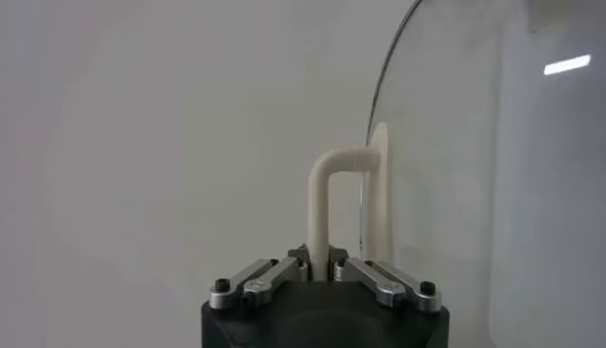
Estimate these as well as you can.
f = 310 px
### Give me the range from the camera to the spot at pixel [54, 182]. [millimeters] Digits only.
564

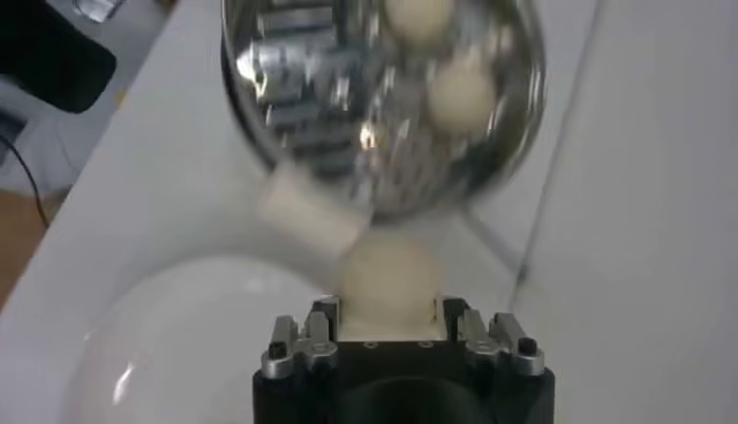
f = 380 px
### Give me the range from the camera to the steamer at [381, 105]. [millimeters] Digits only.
383

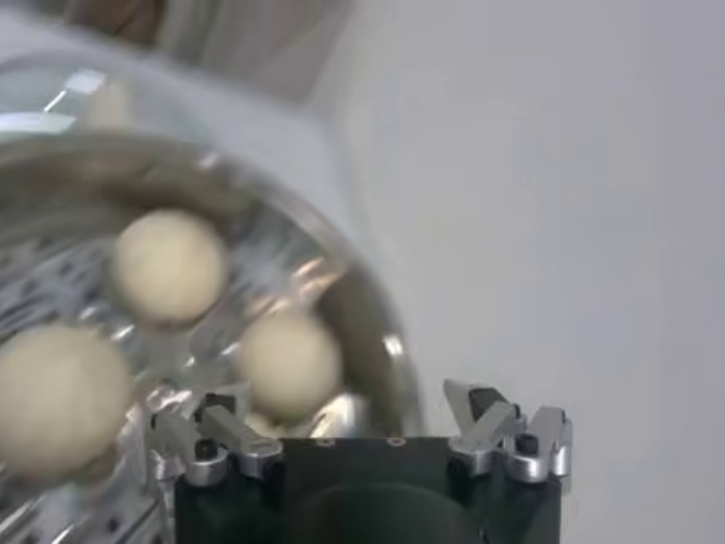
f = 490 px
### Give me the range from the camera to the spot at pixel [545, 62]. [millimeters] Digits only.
520

